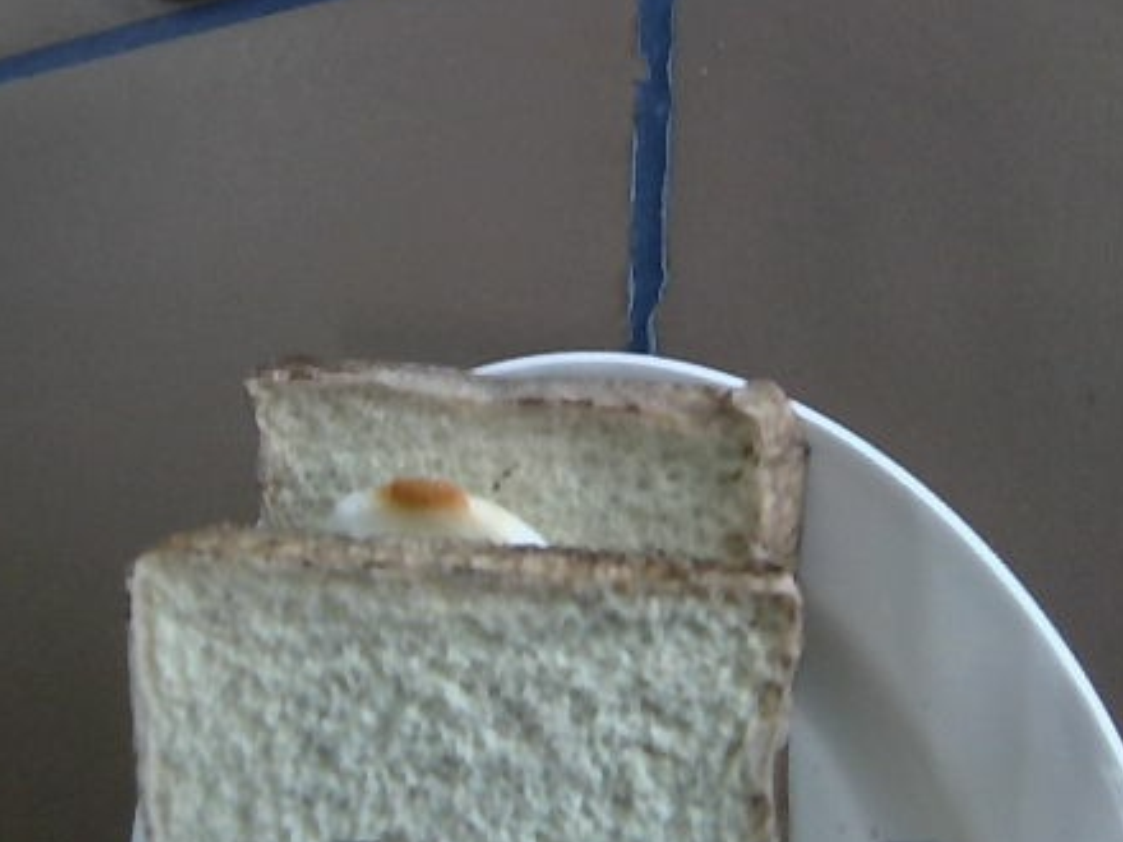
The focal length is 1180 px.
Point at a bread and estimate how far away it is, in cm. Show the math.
Position in the image: (468, 708)
Opposite edges: (133, 701), (787, 701)
Apparent span = 787 − 133 = 654 px
Real span ≈ 10.1 cm
Distance = focal length × real span / apparent span = 1180 × 10.1 / 654 = 18.2 cm
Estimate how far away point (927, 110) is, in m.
0.239
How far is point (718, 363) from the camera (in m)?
0.247
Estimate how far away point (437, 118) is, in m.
0.303
